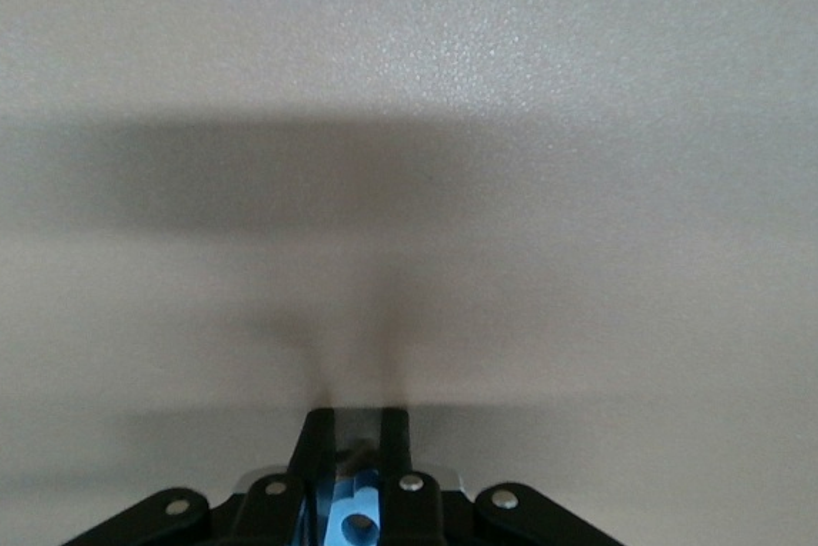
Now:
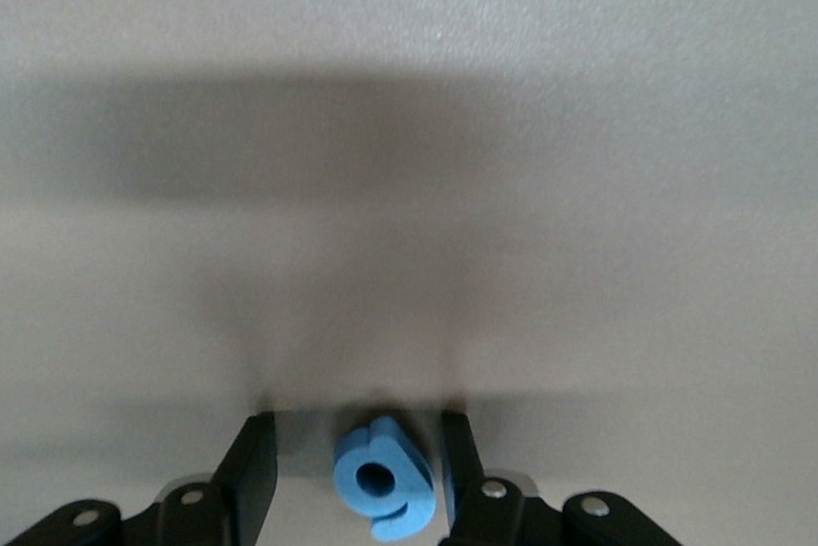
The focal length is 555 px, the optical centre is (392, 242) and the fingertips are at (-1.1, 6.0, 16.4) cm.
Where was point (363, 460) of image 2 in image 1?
[349, 511]
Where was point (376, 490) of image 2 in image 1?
[360, 541]
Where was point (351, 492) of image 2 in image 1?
[336, 542]
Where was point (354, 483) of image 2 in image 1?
[340, 534]
